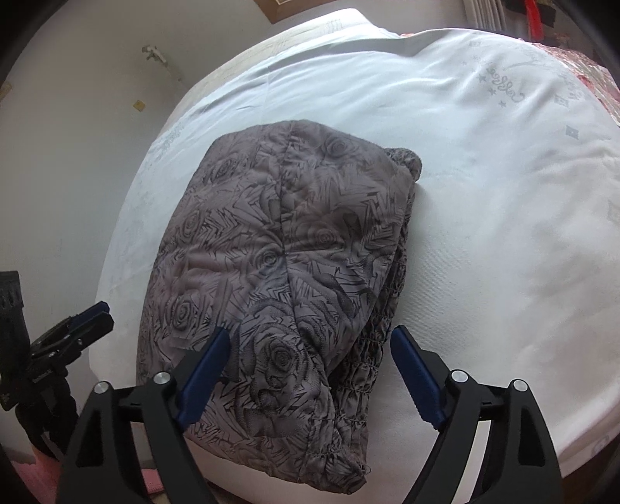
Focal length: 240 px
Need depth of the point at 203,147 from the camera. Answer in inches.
17.3
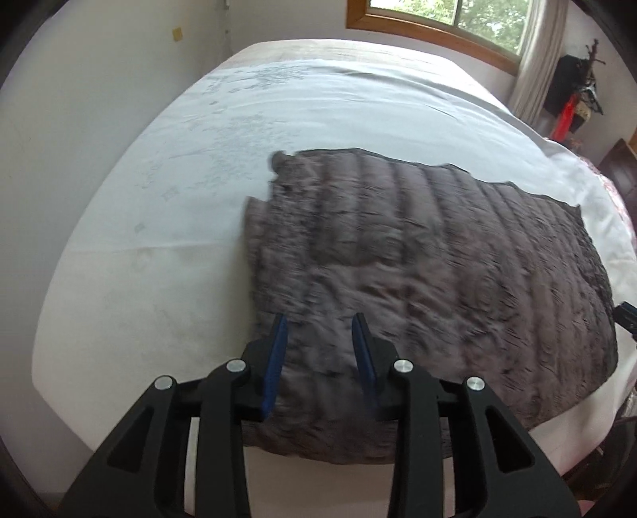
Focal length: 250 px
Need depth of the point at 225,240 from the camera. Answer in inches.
9.5
